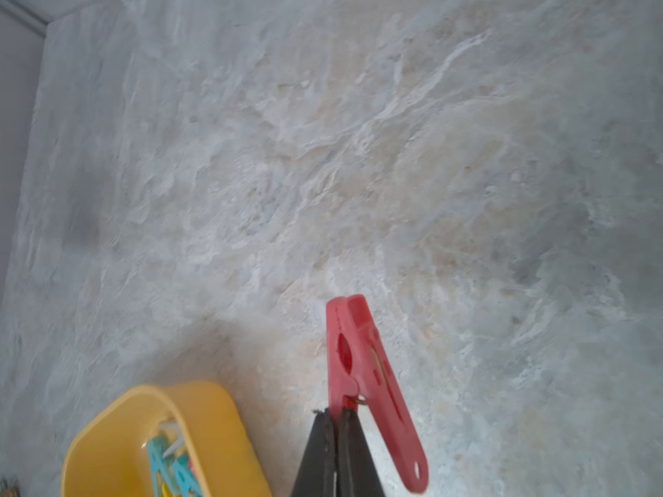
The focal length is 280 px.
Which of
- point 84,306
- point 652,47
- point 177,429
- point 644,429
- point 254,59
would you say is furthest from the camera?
point 84,306

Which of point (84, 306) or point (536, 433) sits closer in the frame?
point (536, 433)

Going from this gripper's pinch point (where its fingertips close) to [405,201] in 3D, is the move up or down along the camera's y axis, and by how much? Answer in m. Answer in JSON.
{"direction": "up", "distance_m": 0.088}

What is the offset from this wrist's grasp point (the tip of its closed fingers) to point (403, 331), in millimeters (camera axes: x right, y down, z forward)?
(51, 2, 111)

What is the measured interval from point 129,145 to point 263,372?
330 millimetres

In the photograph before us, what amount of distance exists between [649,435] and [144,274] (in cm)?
44.0

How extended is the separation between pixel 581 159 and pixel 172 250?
0.368 m

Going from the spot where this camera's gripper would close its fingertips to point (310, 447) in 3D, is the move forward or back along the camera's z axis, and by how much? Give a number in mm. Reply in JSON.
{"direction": "back", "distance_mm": 18}

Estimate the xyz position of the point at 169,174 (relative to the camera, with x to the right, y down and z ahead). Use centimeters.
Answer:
(-19.0, -8.0, 33.4)

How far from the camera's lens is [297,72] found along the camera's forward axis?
274mm

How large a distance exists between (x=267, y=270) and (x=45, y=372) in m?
0.388

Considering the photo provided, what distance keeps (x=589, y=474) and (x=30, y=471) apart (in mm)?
618

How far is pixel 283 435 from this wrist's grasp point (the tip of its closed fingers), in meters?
0.169

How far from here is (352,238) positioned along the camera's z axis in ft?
0.753

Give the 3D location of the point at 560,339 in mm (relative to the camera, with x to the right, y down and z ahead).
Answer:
(140, 52, 166)

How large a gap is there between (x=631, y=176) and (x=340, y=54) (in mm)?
228

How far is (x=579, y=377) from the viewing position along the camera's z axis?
0.526 feet

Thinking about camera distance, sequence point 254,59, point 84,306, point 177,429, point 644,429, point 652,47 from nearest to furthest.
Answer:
point 644,429, point 652,47, point 177,429, point 254,59, point 84,306

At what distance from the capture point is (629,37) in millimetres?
175

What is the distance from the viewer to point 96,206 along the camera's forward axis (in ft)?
1.272

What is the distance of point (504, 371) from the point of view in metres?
0.175

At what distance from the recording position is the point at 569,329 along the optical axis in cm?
16.5

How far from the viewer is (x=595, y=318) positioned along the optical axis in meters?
0.161

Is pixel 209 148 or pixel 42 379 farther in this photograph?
pixel 42 379

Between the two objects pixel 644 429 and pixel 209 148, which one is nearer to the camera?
pixel 644 429

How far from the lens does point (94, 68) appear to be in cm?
43.1

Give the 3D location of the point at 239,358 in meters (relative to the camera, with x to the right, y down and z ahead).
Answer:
(-0.086, 0.096, 0.258)
